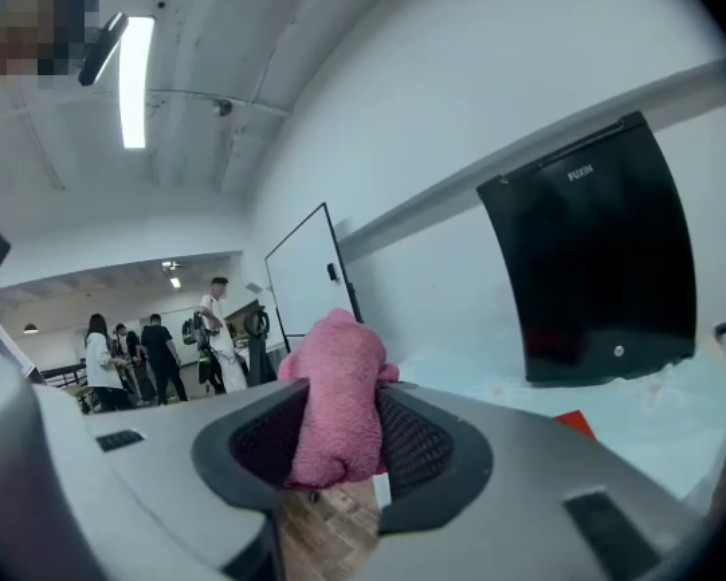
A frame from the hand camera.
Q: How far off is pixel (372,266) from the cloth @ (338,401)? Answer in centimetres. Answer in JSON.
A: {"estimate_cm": 137.1}
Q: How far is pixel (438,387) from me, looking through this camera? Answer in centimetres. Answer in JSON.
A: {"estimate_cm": 55.8}
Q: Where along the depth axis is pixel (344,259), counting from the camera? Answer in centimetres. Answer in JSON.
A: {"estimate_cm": 160.6}
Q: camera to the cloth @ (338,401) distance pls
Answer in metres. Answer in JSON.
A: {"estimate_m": 0.089}
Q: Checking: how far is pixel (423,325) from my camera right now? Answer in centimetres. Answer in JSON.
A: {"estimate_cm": 126.1}
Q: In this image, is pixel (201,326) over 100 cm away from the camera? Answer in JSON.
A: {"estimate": true}
